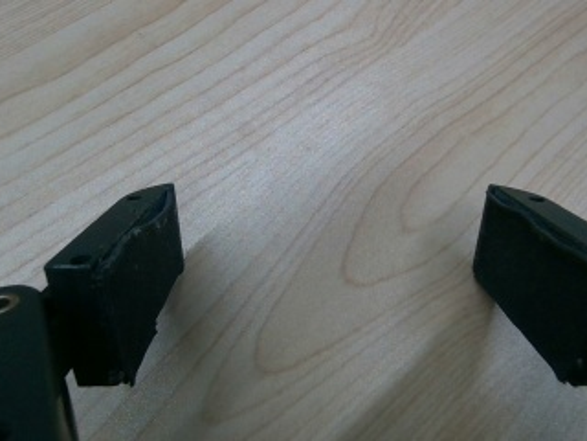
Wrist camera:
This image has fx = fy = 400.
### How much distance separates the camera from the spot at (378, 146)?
5 in.

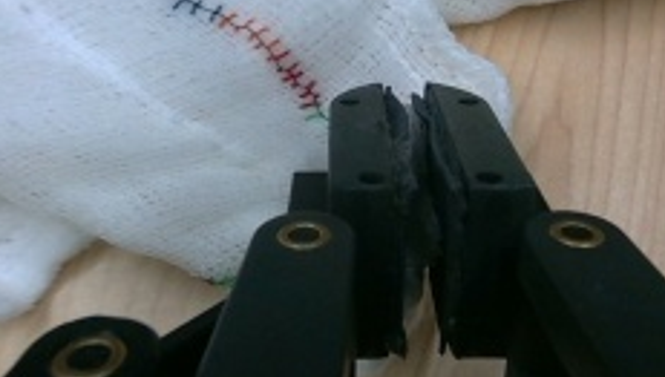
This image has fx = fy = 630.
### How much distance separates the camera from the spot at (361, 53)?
4 in.

